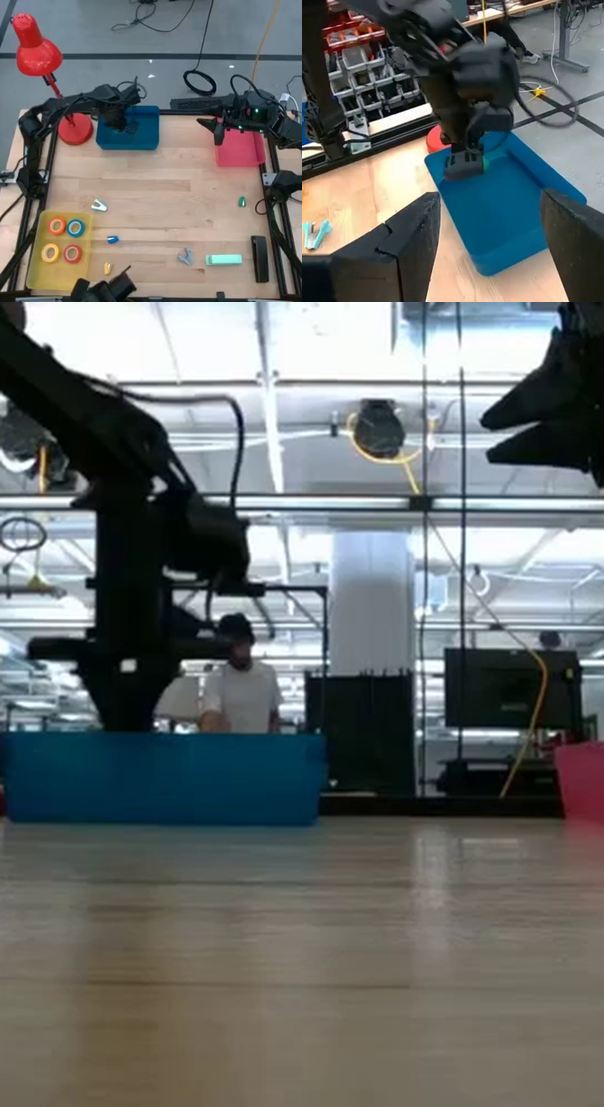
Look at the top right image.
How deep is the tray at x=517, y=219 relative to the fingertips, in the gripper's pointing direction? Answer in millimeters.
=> The remaining forward travel before the fingers are even with the tray at x=517, y=219 is 296 mm.
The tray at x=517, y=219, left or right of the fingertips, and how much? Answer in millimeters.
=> Lining my fingers up with the tray at x=517, y=219 takes a sideways move of 80 mm right.
